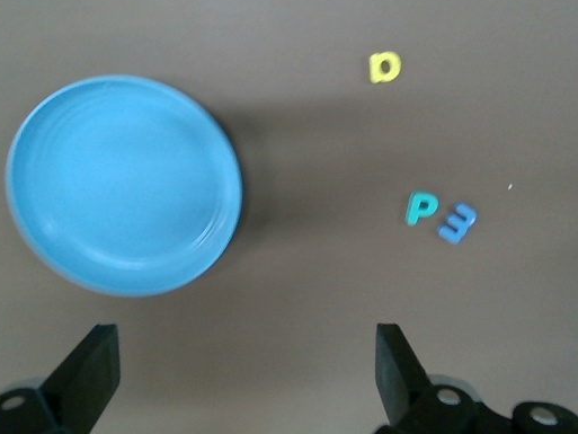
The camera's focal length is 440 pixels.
the round blue plate at x=124, y=184 vertical misalignment, end effector frame: up: 3 cm
lateral move to align with the round blue plate at x=124, y=184: left: 13 cm
remaining fingertip advance to the round blue plate at x=124, y=184: 23 cm
